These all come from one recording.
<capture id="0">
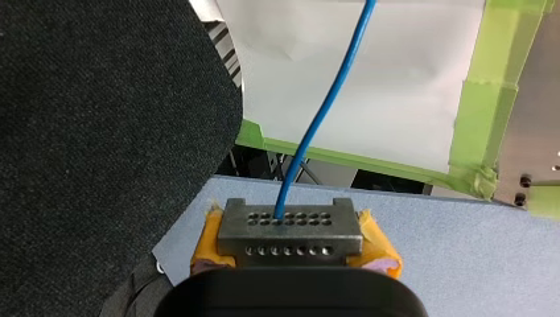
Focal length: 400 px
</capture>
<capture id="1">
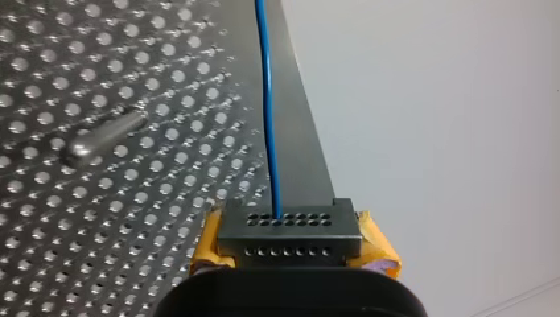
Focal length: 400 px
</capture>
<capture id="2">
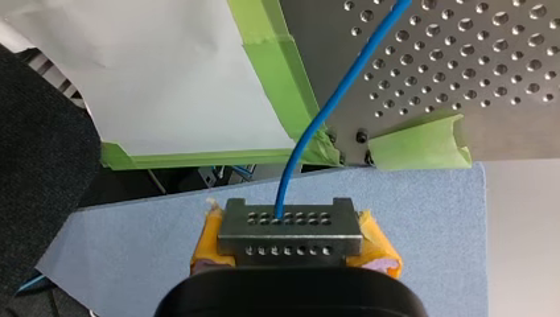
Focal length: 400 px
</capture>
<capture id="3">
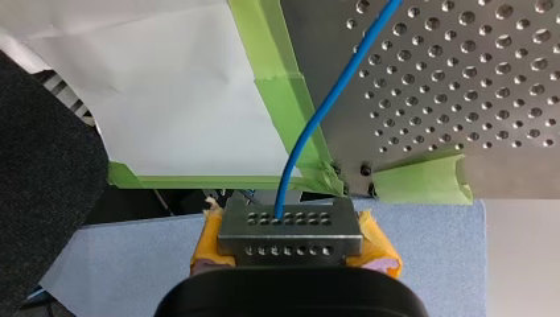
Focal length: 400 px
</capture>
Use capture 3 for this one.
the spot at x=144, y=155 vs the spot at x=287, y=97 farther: spot at x=144, y=155
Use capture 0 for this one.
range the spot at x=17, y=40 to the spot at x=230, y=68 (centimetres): 23.7
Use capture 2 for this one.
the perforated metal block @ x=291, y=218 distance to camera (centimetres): 12.0
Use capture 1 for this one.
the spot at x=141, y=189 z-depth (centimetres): 31.6
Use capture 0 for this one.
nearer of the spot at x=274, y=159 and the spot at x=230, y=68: spot at x=230, y=68
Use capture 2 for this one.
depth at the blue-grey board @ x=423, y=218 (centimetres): 43.2
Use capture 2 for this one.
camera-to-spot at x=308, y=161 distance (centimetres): 42.2
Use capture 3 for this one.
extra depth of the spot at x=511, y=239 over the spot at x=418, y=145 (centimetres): 8.3
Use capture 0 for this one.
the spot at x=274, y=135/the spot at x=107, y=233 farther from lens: spot at x=274, y=135
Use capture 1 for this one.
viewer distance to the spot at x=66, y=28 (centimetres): 28.2
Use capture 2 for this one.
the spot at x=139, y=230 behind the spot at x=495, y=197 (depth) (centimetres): 10.1
